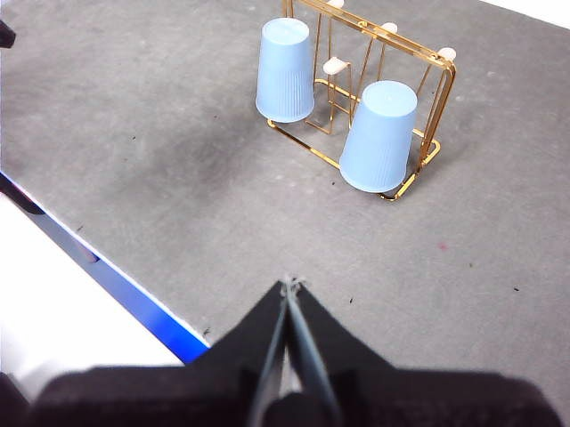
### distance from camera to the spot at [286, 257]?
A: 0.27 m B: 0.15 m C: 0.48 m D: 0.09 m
C

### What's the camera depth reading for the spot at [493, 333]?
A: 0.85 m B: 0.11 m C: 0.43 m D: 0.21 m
C

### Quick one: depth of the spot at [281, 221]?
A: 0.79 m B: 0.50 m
B

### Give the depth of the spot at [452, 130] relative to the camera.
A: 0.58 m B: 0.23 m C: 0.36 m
A

